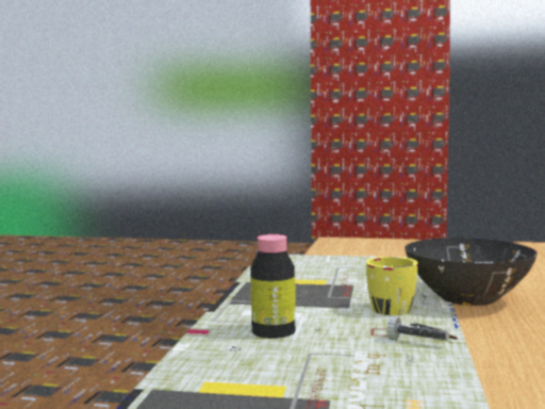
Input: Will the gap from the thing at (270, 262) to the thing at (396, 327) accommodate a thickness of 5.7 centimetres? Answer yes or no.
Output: Yes.
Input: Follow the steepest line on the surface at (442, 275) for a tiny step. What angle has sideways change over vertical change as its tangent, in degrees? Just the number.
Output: 29
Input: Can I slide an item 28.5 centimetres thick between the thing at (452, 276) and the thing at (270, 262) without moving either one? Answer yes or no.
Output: No.
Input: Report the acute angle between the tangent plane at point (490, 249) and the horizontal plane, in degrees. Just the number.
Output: 67
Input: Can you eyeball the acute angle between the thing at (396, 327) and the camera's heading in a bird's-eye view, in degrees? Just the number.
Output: 61
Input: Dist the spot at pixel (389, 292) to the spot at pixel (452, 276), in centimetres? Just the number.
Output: 7.7
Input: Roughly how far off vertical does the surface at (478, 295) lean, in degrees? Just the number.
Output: 44
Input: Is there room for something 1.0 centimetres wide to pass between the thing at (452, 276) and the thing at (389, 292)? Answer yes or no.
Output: No.
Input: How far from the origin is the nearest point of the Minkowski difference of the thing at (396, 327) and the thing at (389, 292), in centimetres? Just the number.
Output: 6.2
